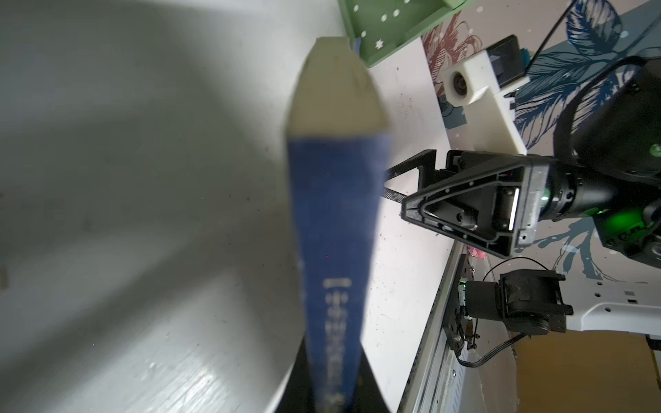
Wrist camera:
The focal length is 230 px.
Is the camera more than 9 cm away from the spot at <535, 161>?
Yes.
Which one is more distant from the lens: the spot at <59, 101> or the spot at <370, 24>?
spot at <370, 24>
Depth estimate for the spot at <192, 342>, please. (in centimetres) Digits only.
12.7
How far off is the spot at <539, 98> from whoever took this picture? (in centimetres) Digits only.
50.5
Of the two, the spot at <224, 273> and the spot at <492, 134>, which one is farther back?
spot at <492, 134>
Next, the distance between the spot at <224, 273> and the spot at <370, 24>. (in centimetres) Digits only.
30.8
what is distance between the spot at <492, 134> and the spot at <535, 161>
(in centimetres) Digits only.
5.9
